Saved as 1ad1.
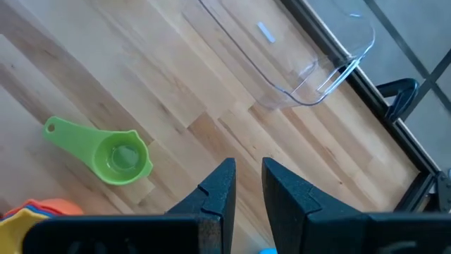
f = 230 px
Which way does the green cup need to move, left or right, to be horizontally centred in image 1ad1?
right

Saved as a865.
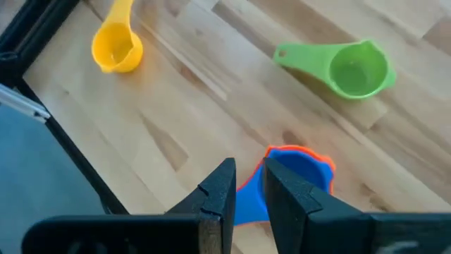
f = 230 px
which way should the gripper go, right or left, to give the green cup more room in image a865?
left

